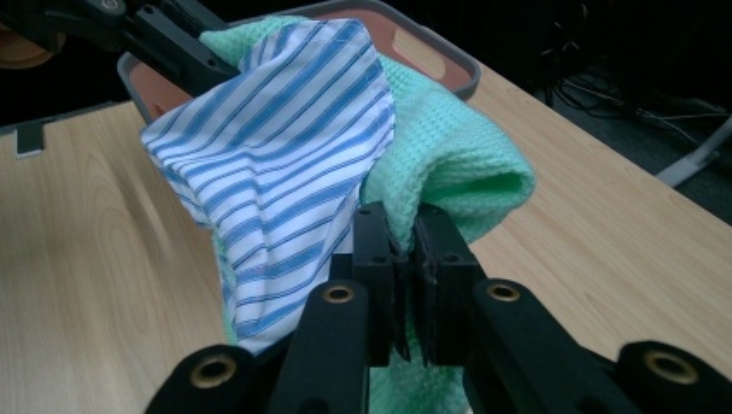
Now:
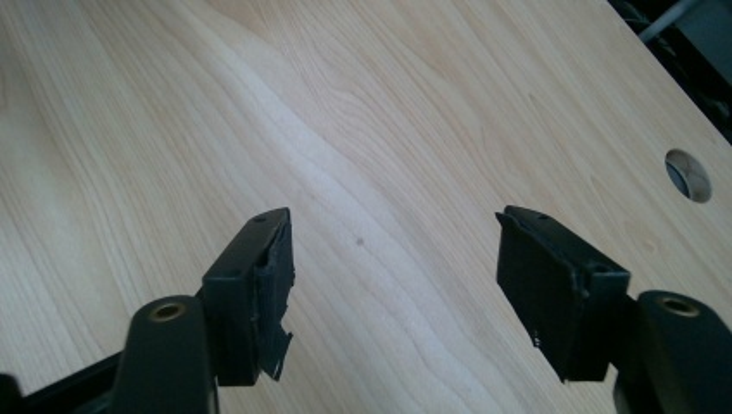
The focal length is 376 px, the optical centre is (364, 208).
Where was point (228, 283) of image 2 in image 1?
on the gripper
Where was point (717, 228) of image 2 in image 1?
out of view
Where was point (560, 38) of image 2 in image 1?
[606, 225]
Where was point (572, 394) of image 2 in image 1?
out of view
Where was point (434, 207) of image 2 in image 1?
out of view
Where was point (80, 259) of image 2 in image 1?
out of view
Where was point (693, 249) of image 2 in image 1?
out of view
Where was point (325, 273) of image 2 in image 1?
out of view
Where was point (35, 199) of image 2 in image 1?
out of view
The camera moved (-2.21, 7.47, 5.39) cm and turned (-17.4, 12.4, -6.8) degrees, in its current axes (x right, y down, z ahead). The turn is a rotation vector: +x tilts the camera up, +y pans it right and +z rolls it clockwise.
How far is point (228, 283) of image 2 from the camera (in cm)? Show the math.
Match in image 1: it moves with the camera, so can't triangulate
Estimated depth ≈ 6.6 cm
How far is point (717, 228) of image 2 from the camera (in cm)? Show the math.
Match in image 1: out of view, so can't triangulate
Estimated depth ≈ 29.7 cm
